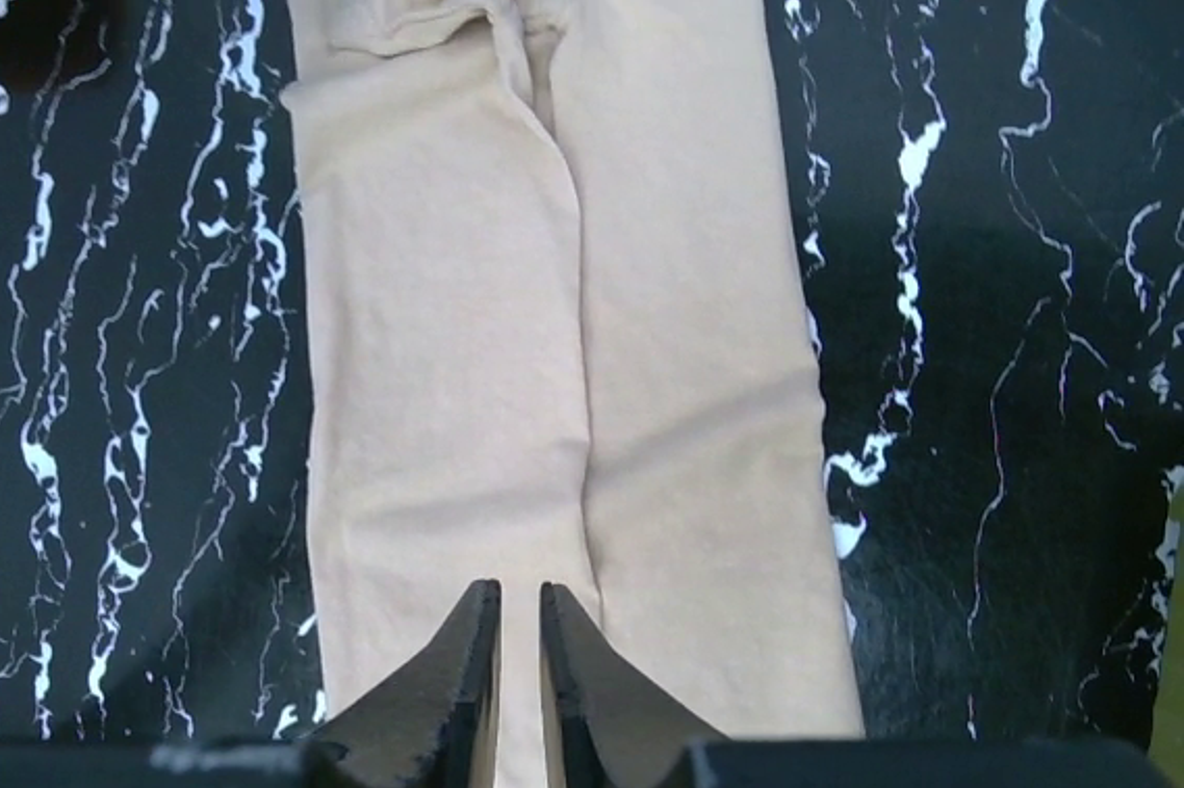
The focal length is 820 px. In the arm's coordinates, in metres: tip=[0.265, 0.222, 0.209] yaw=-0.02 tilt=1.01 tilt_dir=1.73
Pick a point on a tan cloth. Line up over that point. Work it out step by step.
Tan cloth: at (544, 192)
Going straight down, the gripper lands at: (652, 596)
Error right in the image ≈ -0.042 m
Error up in the image ≈ 0.175 m
Image right, in the arm's axes = (cos(yaw), sin(yaw)) = (cos(-0.02), sin(-0.02)) = (1.000, -0.020)
Image up, in the arm's axes = (-sin(yaw), cos(yaw)) = (0.020, 1.000)
Move = error right × image right + error up × image up = -0.042 × (1.000, -0.020) + 0.175 × (0.020, 1.000) = (-0.039, 0.176) m
Target = tip + move = (0.265, 0.222) + (-0.039, 0.176) = (0.226, 0.398) m
Distance to move = √((-0.039)² + 0.176²) = 0.180 m
Lined up before moving (within 0.02 m)? 0.180 ≥ 0.02, so no
